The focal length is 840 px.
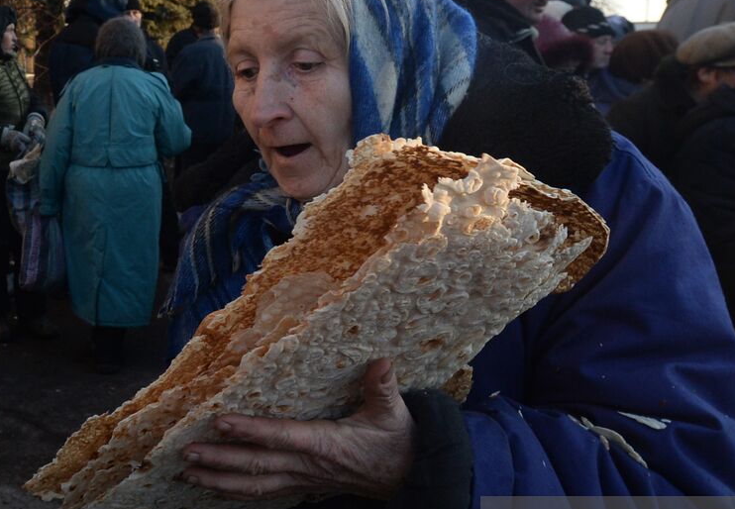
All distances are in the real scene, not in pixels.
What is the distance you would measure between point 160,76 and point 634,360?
474 cm

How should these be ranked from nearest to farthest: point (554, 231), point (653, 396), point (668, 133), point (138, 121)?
1. point (554, 231)
2. point (653, 396)
3. point (668, 133)
4. point (138, 121)

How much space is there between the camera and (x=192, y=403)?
0.93m

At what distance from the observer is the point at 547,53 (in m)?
5.18

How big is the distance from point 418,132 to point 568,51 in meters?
4.31

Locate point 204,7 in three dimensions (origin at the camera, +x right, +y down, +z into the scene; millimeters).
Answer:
(-1344, -2079, 7235)

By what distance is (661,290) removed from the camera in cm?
104

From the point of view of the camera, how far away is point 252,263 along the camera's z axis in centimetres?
146

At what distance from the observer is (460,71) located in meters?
1.23

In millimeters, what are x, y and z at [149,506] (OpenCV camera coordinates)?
(-254, 298, 1043)

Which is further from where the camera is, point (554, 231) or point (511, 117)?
point (511, 117)

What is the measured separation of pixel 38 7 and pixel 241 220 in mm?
10083

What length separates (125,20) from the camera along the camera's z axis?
5.08 m

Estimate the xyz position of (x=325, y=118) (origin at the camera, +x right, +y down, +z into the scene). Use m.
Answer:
(-0.06, -0.20, 1.25)

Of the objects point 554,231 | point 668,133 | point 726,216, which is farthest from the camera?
point 668,133

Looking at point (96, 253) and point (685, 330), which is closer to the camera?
point (685, 330)

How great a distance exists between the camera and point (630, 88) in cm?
587

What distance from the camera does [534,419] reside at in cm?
99

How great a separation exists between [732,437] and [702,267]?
0.23 metres

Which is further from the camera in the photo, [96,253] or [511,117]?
[96,253]

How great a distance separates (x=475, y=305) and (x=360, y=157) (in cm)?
20

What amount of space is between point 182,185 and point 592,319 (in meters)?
1.00

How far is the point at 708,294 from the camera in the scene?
1071 mm
